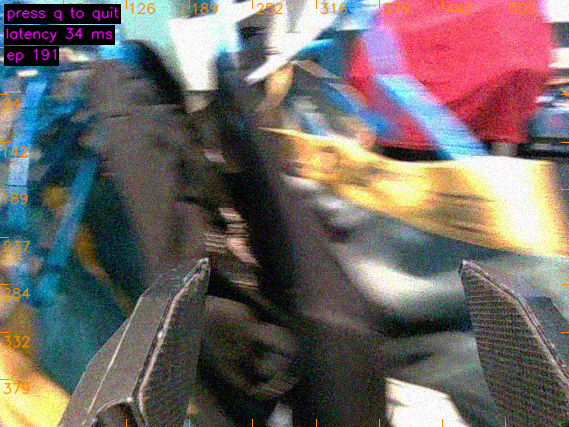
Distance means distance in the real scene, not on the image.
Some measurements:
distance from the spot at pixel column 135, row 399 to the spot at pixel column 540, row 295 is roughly 3 inches
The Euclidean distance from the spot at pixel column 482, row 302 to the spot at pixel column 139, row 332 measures 3 inches.
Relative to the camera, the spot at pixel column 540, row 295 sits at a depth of 3 inches.
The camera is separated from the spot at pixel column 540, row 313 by 3 inches.
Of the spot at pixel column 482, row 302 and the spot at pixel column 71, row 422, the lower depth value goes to the spot at pixel column 71, row 422.
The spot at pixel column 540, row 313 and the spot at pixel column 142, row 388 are 3 inches apart.
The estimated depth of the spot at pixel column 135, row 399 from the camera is 3 inches.
